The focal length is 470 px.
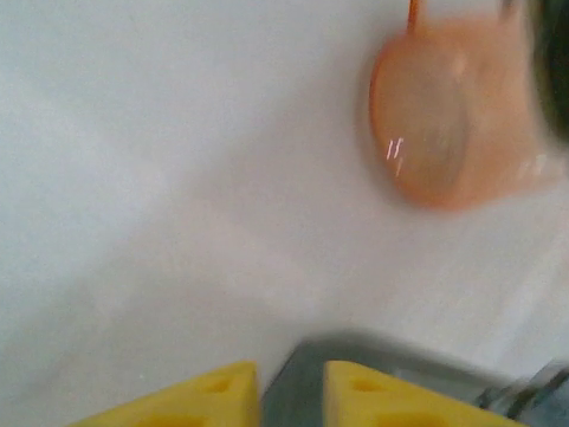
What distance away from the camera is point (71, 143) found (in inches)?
6.05

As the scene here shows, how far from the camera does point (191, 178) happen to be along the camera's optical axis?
178 millimetres

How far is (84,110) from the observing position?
156 millimetres

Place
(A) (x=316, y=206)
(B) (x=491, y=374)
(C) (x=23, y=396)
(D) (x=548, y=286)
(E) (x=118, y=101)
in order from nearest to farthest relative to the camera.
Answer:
(C) (x=23, y=396) < (E) (x=118, y=101) < (A) (x=316, y=206) < (B) (x=491, y=374) < (D) (x=548, y=286)

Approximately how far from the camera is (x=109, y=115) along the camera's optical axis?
0.161 m

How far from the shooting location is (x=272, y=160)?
201 mm

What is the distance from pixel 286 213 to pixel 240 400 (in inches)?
5.30

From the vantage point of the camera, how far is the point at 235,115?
19.1 centimetres

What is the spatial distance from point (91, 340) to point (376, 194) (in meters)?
0.149

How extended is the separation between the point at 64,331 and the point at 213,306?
2.13 inches

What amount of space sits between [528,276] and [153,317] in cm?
27.3

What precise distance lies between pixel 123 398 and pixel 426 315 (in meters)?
0.168

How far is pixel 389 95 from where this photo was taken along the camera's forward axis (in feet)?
0.780

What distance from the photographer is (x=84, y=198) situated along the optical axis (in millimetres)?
155

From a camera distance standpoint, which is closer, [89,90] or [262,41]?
[89,90]

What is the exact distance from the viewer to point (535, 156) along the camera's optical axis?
33.6 centimetres

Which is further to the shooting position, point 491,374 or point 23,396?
point 491,374

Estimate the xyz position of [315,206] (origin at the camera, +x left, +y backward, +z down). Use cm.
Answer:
(-1.4, -21.4, -0.3)

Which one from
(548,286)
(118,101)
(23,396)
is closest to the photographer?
(23,396)

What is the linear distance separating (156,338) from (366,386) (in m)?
0.108

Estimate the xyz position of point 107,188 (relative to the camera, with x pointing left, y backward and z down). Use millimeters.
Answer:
(61, -160, -9)

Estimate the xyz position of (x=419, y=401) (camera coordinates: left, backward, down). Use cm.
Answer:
(-2.1, -7.3, 2.9)
